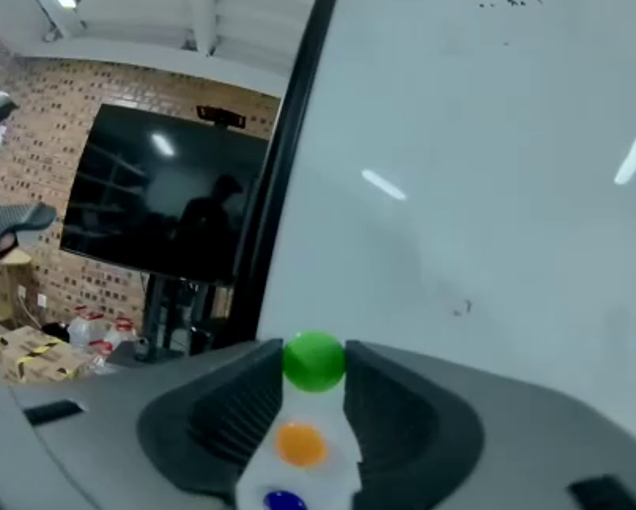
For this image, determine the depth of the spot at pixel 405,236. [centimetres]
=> About 11.4cm from the camera.
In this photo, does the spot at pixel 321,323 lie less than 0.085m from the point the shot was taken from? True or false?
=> False
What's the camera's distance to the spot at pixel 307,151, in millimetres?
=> I'd estimate 131mm.
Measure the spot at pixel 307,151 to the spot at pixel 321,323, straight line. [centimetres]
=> Somewhere around 9.7cm.
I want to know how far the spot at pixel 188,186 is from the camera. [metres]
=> Roughly 0.882m.
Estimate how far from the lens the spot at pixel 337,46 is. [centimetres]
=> The spot at pixel 337,46 sits about 13.2cm away.
